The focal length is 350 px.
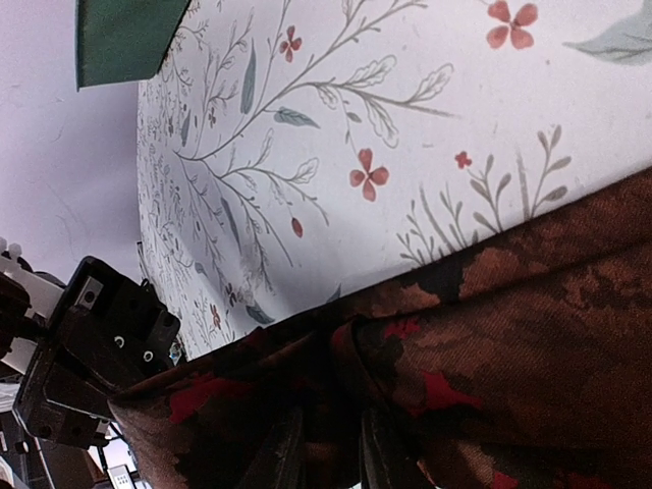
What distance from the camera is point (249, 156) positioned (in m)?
0.151

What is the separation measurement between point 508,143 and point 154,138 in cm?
36.3

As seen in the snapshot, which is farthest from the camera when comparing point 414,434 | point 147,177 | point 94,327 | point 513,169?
point 147,177

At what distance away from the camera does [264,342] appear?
104 mm

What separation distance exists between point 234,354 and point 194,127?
0.170m

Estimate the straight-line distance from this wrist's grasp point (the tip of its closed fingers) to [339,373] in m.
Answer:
0.015

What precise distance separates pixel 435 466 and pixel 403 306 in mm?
48

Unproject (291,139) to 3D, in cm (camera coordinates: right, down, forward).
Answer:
(-1.3, -3.7, 12.2)

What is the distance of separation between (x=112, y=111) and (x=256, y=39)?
45.1 cm

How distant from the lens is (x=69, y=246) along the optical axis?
0.494 m

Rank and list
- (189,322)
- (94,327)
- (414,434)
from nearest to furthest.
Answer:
(414,434) < (94,327) < (189,322)

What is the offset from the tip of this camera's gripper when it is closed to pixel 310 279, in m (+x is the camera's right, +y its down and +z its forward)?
(-0.008, -0.039, 0.034)

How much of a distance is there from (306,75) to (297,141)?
23 millimetres

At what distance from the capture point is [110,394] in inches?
4.62

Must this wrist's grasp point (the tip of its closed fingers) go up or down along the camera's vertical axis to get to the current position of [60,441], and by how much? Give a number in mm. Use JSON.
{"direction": "down", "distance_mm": 48}

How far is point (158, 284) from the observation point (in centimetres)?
44.2

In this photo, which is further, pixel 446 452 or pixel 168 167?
pixel 168 167

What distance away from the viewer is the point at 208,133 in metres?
0.190

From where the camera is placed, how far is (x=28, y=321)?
12.7cm

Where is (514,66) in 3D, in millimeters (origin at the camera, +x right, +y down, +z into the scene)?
(37, -35, 56)

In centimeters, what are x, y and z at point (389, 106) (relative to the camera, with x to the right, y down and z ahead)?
(1.6, -3.5, 8.4)

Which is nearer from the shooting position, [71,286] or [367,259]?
[367,259]

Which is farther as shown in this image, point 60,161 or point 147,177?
point 60,161

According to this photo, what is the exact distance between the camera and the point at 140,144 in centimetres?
42.8

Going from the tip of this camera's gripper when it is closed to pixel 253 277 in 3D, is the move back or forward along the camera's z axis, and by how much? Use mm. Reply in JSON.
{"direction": "forward", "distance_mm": 75}

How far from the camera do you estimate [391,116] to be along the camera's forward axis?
3.32 inches

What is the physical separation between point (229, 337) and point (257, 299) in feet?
0.215
